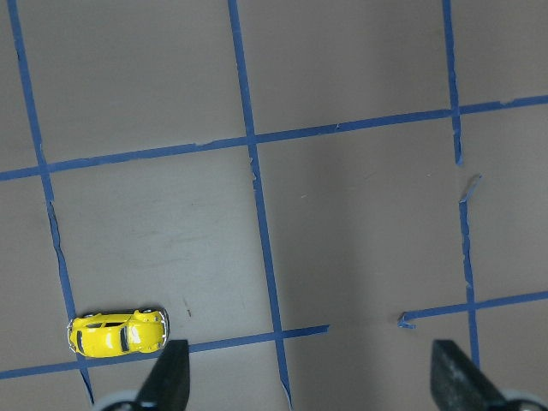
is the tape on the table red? no, the tape on the table is blue.
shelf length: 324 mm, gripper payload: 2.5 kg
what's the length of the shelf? the shelf is 324 mm long.
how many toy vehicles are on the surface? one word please one
How far from pixel (269, 38) is pixel (457, 192), in m? Number only. 0.286
Estimate the real-world distance between the car near (118, 335) and pixel (176, 360). Answer in m. Number only. 0.363
Give me the range from the camera to the car near (118, 335). Answer in m. Number only. 0.448
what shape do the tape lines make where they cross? a rectangular grid
